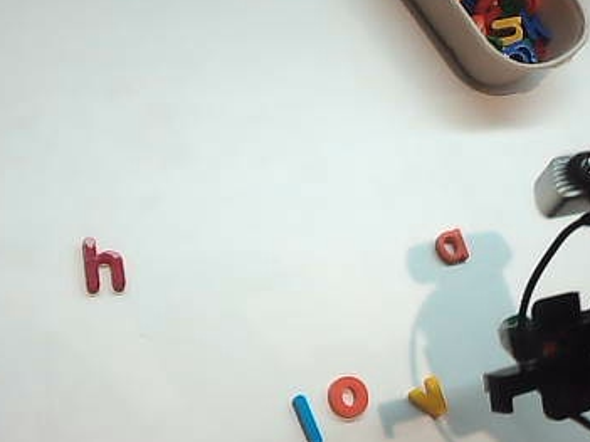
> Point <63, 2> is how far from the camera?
From the lens, point <63, 2> is about 0.522m away.
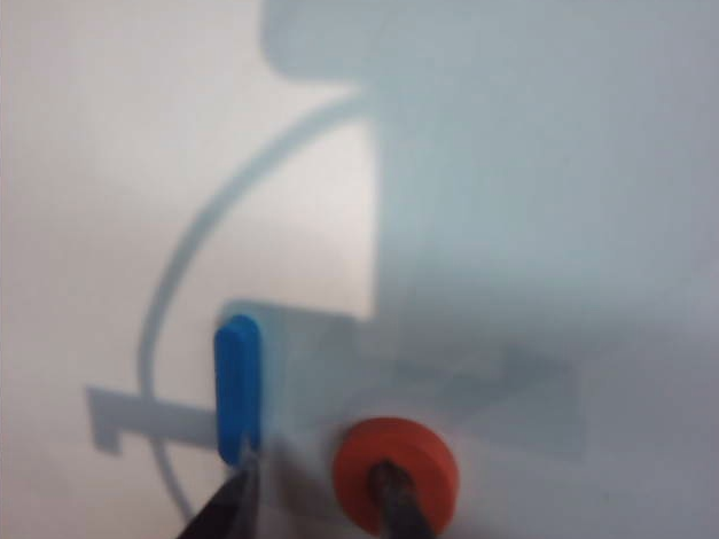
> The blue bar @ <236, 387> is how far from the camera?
From the lens, the blue bar @ <236, 387> is about 0.101m away.
